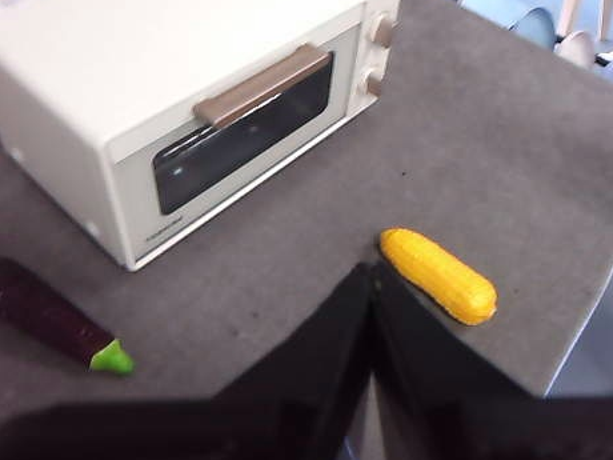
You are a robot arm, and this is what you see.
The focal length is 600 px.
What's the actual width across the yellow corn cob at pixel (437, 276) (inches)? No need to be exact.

Approximately 2 inches.

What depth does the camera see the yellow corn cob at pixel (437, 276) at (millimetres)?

Roughly 584 millimetres from the viewpoint.

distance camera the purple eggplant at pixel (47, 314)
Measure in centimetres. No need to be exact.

Around 51 centimetres.

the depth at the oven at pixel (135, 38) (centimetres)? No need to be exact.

The oven at pixel (135, 38) sits about 49 centimetres away.

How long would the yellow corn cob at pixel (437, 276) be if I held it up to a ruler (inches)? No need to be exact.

It's about 5 inches long.

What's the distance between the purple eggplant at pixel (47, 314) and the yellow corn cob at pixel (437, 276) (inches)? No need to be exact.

14 inches or so.

